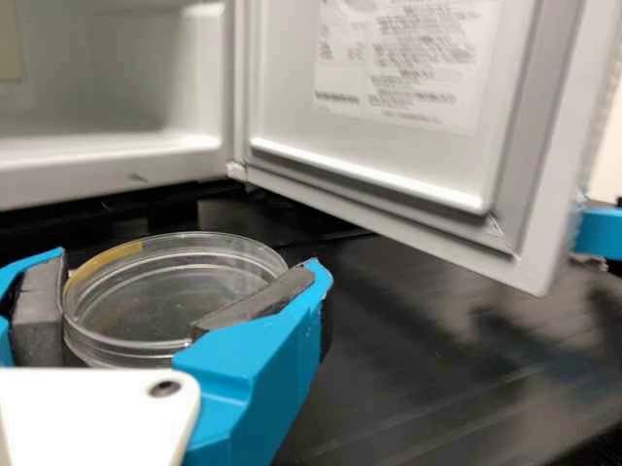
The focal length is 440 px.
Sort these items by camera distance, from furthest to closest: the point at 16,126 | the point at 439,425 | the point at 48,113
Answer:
the point at 48,113, the point at 16,126, the point at 439,425

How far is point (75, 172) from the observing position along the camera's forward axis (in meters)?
0.363

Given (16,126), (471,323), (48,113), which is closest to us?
(471,323)

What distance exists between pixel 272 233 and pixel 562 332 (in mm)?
253

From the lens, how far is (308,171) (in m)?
0.382

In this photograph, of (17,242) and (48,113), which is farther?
(48,113)

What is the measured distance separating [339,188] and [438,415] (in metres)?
0.194

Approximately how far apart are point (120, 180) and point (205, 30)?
17.7 cm

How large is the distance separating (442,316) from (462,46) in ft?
0.559

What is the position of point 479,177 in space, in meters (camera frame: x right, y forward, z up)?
(0.102, 0.262, 0.031)

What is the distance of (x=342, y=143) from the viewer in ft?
1.137

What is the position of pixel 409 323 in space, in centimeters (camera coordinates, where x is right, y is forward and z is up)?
(6.6, 28.6, -6.1)

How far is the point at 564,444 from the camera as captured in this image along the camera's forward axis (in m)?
0.198

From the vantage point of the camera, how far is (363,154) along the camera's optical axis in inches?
13.03

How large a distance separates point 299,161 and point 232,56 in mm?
146

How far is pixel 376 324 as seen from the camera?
0.282 metres

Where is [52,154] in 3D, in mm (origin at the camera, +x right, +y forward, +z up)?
(-208, 360, 61)

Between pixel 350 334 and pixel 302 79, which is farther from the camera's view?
pixel 302 79

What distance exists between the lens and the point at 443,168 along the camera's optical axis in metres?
0.280

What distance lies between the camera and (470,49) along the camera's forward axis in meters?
0.252

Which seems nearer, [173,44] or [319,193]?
[319,193]

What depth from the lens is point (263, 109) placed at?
423mm

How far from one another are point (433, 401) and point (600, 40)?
0.189 metres
